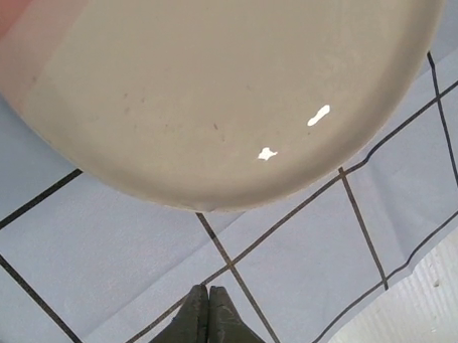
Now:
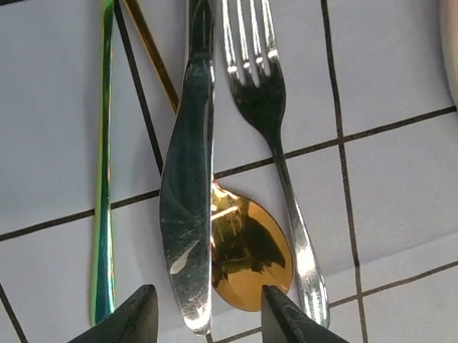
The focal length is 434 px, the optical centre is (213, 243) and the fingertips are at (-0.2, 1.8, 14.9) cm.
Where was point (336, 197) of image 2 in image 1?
[12, 292]
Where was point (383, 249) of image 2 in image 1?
[99, 316]
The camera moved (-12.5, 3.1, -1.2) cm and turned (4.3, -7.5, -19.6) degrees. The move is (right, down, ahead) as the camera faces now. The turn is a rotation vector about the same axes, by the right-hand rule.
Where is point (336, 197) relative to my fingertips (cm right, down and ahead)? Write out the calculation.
Same point in image 1: (12, 292)
Lens distortion: small
Without the rotation = (12, 292) rotated by (-4.3, 7.5, 19.6) degrees = (66, 263)
Parallax in x = 66 − 336 = -270 px
Pixels from centre = 66 − 213 = -147 px
Depth = (focal length × move right − pixels from centre × move ahead) ÷ parallax = (434 × (-12.5) − (-147) × (-1.2)) ÷ (-270) = (-5425 − 176.4) ÷ (-270) = -5601.4 ÷ (-270) = 20.7 cm
Right of the camera = (x − centre x) × depth ÷ focal length = (336 − 213) × 20.7 ÷ 434 = 5.9 cm
Down from the camera = (y − centre y) × depth ÷ focal length = (197 − 243) × 20.7 ÷ 434 = -2.2 cm
Offset = (right, down, depth) − fingertips = (5.9, -2.2, 20.7) − (-0.2, 1.8, 14.9) = (6.1, -4.0, 5.8) cm
Would closing now pinch that exact spot? no
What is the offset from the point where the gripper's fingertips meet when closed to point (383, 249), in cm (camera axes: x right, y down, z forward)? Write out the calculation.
Same point in image 1: (99, 316)
Lens distortion: small
Without the rotation = (99, 316) rotated by (-4.3, 7.5, 19.6) degrees = (133, 314)
Parallax in x = 133 − 383 = -250 px
Pixels from centre = 133 − 213 = -80 px
Depth = (focal length × move right − pixels from centre × move ahead) ÷ parallax = (434 × (-12.5) − (-80) × (-1.2)) ÷ (-250) = (-5425 − 96) ÷ (-250) = -5521 ÷ (-250) = 22.1 cm
Right of the camera = (x − centre x) × depth ÷ focal length = (383 − 213) × 22.1 ÷ 434 = 8.7 cm
Down from the camera = (y − centre y) × depth ÷ focal length = (249 − 243) × 22.1 ÷ 434 = 0.3 cm
Offset = (right, down, depth) − fingertips = (8.7, 0.3, 22.1) − (-0.2, 1.8, 14.9) = (8.9, -1.5, 7.2) cm
Would closing now pinch that exact spot? no
